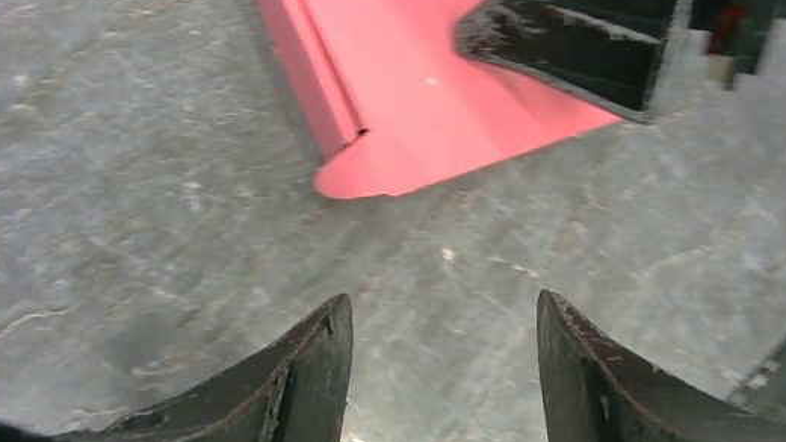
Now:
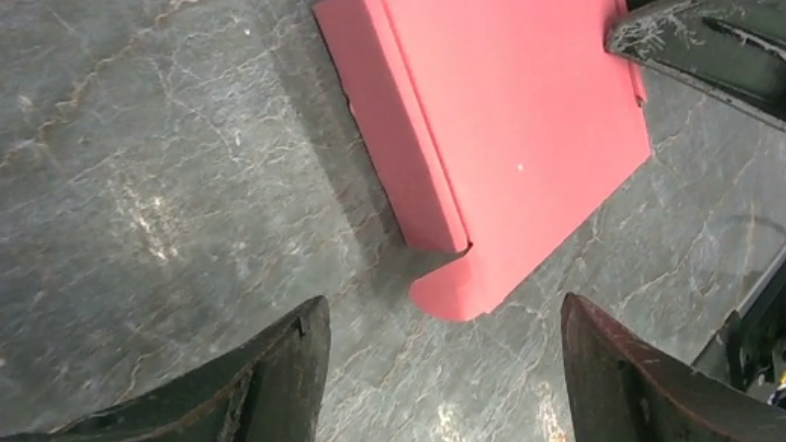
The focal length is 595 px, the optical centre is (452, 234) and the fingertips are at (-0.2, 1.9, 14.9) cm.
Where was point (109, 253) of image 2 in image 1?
[80, 185]
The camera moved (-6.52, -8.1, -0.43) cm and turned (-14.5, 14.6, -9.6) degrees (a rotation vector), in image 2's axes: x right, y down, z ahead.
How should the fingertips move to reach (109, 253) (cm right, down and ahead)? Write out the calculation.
Same point in image 1: (80, 185)
Lens distortion: small
Without the rotation = (80, 185) rotated by (14.5, -14.6, 9.6) degrees = (-189, -106)
Disparity in y = -106 - 253 = -359 px
Pixels from centre = -106 - 234 = -340 px
Depth = (focal length × move down - pixels from centre × move ahead) / disparity = (595 × (-8.1) - (-340) × (-0.43)) / (-359) = (-4819.5 - 146.2) / (-359) = -4965.7 / (-359) = 13.8 cm
Right of the camera = (x - centre x) × depth / focal length = (109 - 452) × 13.8 / 595 = -8.0 cm
Down from the camera = (y - centre y) × depth / focal length = (253 - 234) × 13.8 / 595 = 0.4 cm
From the fingertips = (right, down, depth) - fingertips = (-8.0, 0.4, 13.8) - (-0.2, 1.9, 14.9) = (-7.8, -1.5, -1.1) cm
If I closed now, would that point be between the fingertips? no
